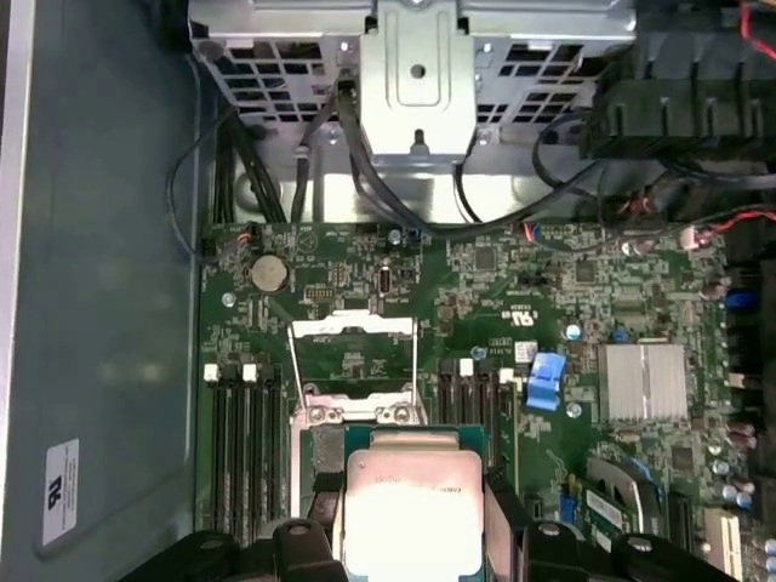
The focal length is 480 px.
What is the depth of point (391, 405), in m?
0.263
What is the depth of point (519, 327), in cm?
27.4
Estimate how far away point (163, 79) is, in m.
0.230
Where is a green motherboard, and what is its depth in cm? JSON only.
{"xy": [494, 300], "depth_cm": 27.5}
